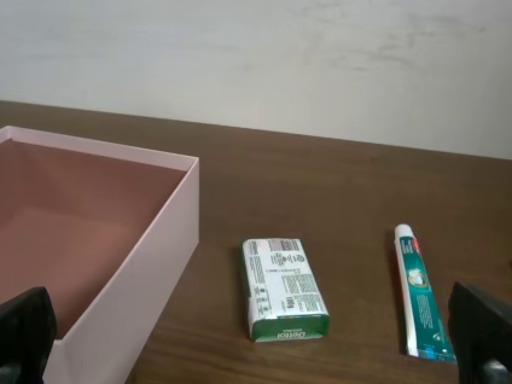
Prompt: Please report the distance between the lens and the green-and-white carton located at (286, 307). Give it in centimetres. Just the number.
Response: 28.1

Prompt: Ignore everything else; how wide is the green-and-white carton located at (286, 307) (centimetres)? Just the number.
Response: 5.2

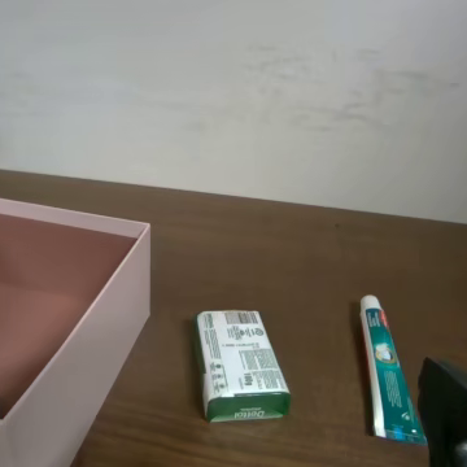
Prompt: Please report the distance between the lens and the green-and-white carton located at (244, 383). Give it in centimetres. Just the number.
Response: 28.2

